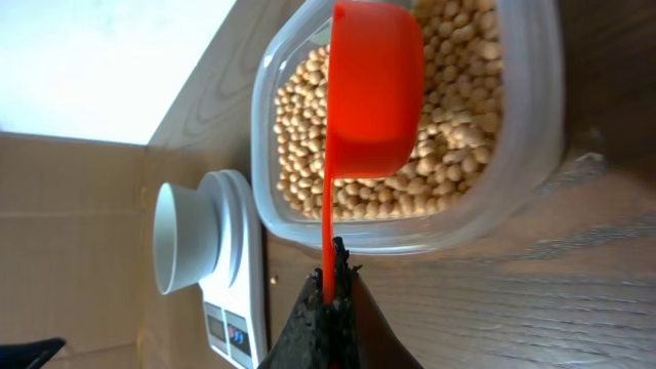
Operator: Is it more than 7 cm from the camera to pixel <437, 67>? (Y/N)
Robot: Y
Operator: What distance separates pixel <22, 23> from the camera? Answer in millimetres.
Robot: 483 mm
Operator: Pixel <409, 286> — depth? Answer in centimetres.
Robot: 19.7 cm
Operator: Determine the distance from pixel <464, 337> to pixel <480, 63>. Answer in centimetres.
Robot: 13.2 cm
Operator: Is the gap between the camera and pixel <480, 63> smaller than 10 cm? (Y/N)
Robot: N
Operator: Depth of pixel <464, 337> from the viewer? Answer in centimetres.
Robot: 16.8 cm
